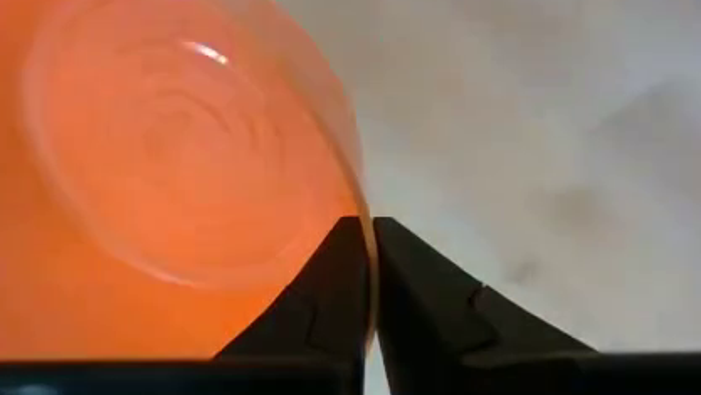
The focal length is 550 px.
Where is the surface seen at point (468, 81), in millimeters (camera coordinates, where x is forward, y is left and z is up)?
(194, -42, 42)

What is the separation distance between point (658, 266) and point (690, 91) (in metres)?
0.06

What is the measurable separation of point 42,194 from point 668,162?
183 millimetres

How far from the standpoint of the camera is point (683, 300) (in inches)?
7.54

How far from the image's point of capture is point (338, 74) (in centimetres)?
22.7

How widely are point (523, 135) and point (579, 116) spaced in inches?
0.81

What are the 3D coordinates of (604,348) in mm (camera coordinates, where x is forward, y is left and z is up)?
(222, -99, -59)

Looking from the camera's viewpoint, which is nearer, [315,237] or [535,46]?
[315,237]

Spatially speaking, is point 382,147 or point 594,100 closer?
point 594,100

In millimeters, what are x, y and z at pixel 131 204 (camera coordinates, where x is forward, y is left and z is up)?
(149, 60, -2)

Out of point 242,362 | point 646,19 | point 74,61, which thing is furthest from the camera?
point 646,19

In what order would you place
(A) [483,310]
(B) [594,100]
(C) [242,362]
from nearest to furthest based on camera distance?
1. (C) [242,362]
2. (A) [483,310]
3. (B) [594,100]

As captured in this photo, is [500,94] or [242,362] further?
[500,94]

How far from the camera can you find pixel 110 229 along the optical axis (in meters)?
0.15

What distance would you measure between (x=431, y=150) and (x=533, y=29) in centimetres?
6.5

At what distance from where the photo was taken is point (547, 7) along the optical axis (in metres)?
0.17

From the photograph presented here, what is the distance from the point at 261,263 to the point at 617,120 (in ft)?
0.39

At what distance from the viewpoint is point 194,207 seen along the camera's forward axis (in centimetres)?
14.6

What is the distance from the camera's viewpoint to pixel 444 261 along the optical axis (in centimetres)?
8.5

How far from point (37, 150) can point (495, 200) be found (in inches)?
6.24

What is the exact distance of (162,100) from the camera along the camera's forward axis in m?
0.13

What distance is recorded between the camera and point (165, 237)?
15.1cm

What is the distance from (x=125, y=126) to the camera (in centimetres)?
13.9
